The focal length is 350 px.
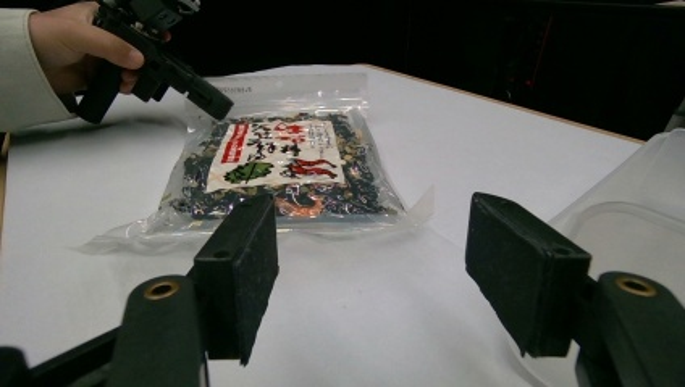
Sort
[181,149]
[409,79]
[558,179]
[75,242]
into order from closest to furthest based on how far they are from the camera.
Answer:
[75,242] < [558,179] < [181,149] < [409,79]

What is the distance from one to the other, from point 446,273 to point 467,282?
1.2cm

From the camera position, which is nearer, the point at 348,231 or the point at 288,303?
the point at 288,303

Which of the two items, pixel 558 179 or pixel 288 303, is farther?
pixel 558 179

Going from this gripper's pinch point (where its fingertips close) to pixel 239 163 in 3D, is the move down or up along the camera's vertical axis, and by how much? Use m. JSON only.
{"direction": "up", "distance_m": 0.029}

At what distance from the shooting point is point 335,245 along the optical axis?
219 mm

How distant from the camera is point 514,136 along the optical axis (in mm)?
371

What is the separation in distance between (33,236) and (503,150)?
0.380m

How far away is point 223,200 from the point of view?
0.776 feet

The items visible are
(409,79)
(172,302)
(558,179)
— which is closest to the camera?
(172,302)

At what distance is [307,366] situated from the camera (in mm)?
151

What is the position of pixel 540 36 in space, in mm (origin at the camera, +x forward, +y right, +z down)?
(1801, 1025, -813)

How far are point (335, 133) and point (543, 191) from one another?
18.0cm

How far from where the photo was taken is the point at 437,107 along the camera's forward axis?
0.449m

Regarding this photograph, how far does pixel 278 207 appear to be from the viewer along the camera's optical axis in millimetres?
232

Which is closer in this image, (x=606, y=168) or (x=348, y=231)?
(x=348, y=231)

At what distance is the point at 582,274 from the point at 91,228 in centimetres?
27.0

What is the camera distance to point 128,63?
0.320m

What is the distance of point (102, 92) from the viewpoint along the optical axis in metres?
0.348

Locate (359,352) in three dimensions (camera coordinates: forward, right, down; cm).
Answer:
(15.7, 0.8, 7.2)

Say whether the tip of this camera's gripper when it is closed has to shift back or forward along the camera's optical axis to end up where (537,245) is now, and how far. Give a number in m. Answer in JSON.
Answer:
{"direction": "back", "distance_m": 0.041}

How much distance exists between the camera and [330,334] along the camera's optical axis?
16.5 cm

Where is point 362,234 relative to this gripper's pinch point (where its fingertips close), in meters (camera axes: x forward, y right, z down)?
(0.116, 0.005, 0.020)

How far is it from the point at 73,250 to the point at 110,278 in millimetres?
41

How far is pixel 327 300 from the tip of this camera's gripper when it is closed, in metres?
0.087

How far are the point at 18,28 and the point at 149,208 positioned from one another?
214mm

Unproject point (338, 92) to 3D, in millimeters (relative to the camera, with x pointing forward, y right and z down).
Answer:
(415, -4, -119)
